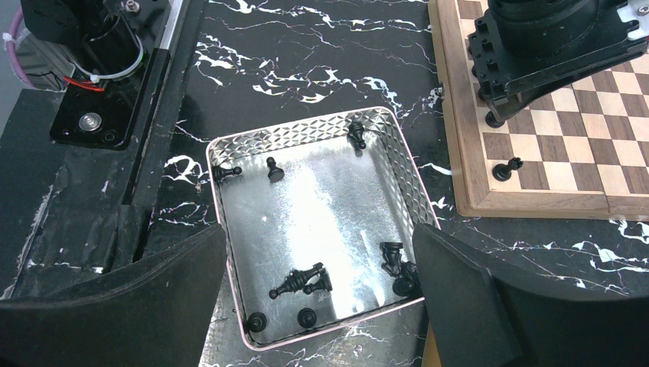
Query: Rotate the picture 90 degrees anticlockwise: which edge, top or bottom, is the board at [575, 135] now closer to?
Result: top
Query: Suppose a robot drags the board at [575, 135] a little to the right. Relative to the image, is that away from the centre or toward the centre?
Result: away from the centre
